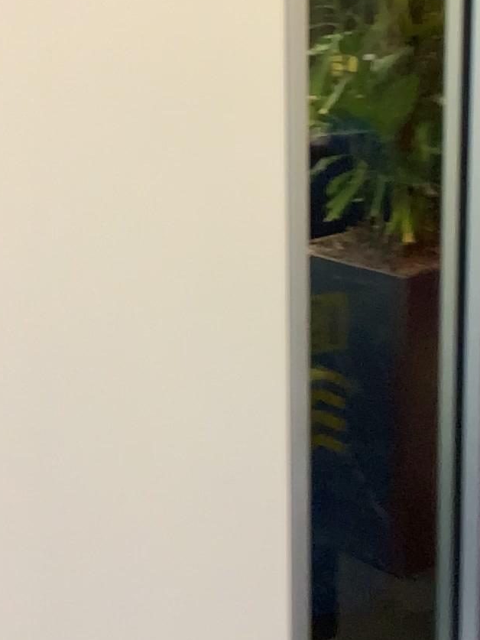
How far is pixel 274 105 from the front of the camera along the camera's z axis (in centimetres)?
165

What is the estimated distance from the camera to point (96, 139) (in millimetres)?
1488

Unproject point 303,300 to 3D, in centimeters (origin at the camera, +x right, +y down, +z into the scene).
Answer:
(11, -3, 211)

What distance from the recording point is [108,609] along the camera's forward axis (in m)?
1.67

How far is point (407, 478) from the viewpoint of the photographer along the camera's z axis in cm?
276

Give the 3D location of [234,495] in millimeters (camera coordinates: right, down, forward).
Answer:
(-6, 245, 1777)

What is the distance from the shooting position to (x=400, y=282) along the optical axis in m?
2.72

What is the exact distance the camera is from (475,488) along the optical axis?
85.4 inches

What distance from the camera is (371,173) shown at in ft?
8.77

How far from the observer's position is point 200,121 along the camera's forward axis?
1582 millimetres

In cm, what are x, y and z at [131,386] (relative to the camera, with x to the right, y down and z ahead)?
(-14, 8, 161)

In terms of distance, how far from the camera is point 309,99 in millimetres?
2492
